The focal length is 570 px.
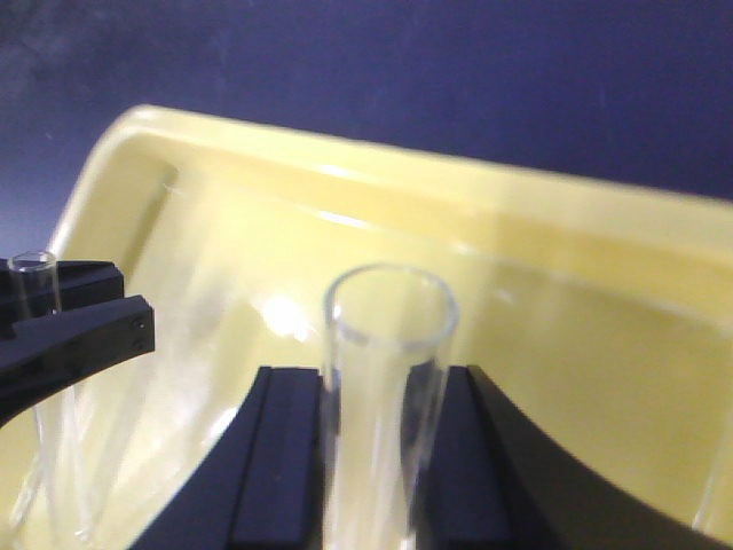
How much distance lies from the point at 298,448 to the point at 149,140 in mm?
256

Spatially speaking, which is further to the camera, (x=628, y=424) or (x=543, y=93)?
(x=543, y=93)

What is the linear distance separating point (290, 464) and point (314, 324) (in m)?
0.153

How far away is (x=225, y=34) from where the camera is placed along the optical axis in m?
0.346

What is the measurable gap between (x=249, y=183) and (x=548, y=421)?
0.589ft

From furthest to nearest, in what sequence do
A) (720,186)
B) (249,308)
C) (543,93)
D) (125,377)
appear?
1. (125,377)
2. (249,308)
3. (543,93)
4. (720,186)

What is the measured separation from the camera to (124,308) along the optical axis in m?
0.200

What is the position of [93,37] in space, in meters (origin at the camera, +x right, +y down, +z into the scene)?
(-0.210, -0.170, 0.441)

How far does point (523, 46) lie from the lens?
0.224 metres

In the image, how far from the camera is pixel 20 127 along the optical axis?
461 millimetres

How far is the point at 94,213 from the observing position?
0.304 metres

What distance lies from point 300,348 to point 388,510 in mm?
142

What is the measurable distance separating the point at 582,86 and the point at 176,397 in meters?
0.220

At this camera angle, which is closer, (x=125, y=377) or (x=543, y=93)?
(x=543, y=93)

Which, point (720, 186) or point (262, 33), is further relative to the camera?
point (262, 33)

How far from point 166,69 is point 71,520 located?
26.6 cm

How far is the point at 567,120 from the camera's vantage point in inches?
8.00

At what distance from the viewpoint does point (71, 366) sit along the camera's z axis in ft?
0.609

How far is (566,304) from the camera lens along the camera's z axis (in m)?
0.184

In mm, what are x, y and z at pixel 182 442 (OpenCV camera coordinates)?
(-83, 85, 258)

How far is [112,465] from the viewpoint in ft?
0.914

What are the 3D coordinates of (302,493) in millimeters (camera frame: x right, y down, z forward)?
(-9, 33, 80)

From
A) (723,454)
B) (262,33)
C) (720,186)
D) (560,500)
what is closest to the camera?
(560,500)
